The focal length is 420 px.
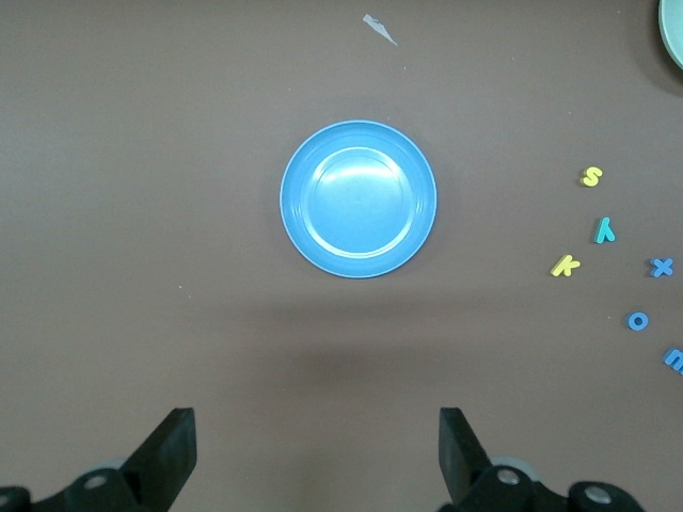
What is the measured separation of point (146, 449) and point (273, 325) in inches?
17.68

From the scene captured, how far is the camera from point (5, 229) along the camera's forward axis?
0.56 meters

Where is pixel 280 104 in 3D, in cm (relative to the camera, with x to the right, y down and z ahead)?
(-8.3, -20.2, 53.2)

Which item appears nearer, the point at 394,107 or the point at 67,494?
the point at 67,494

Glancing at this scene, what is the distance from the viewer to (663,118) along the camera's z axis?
1.703 ft

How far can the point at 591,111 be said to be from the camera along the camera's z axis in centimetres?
52.1

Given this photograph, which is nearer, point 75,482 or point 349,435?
point 75,482

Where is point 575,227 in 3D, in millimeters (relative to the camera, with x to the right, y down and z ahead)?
(302, -43, 538)

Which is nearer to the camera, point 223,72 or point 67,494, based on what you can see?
point 67,494

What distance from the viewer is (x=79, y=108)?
1.775ft

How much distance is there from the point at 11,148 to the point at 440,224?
58.2 cm

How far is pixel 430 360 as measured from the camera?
0.56 metres

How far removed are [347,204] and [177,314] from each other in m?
0.28

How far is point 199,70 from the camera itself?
53.0 cm

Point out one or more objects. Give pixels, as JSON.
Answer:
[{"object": "pale green plate", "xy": [674, 24]}, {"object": "blue-violet letter", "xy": [674, 360]}]

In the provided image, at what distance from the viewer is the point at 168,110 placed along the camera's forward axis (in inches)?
21.16

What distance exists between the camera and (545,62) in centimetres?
51.6

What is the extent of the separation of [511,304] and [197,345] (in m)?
0.43
